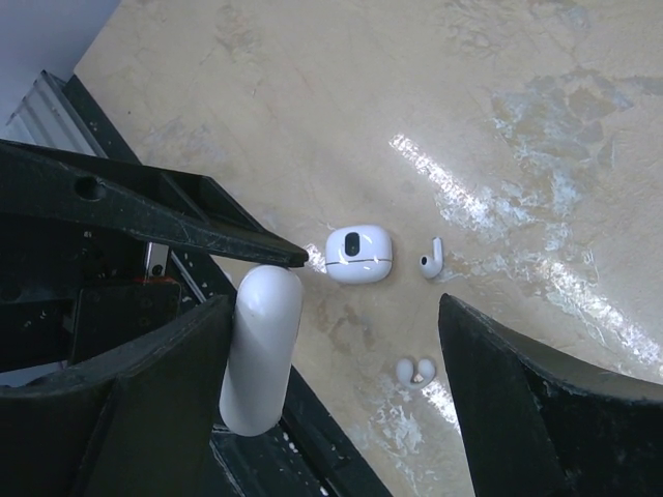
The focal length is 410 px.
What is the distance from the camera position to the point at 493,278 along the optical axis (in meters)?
0.289

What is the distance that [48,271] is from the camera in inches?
6.32

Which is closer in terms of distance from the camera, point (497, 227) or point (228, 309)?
point (228, 309)

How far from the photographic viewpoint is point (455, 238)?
0.305 m

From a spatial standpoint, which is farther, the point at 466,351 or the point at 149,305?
the point at 149,305

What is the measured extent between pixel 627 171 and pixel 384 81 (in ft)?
0.648

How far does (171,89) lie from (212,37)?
0.243 ft

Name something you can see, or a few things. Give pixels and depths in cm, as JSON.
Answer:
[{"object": "stem earbud", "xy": [432, 260], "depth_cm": 29.7}, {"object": "rounded bud", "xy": [411, 373], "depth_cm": 29.3}]

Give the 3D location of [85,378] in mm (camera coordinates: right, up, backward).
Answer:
(-46, -22, -73)

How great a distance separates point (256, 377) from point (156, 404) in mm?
61

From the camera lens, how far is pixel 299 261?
156 mm

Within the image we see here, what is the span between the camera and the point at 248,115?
0.407 metres

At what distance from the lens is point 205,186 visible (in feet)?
0.639

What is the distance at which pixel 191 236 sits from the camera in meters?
0.148

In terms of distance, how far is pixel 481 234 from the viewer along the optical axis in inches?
11.71

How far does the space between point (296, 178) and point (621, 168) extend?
0.249 m

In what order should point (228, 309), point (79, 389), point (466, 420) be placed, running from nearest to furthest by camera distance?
point (79, 389) → point (466, 420) → point (228, 309)

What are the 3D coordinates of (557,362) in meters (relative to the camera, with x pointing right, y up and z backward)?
(0.045, -0.022, -0.084)
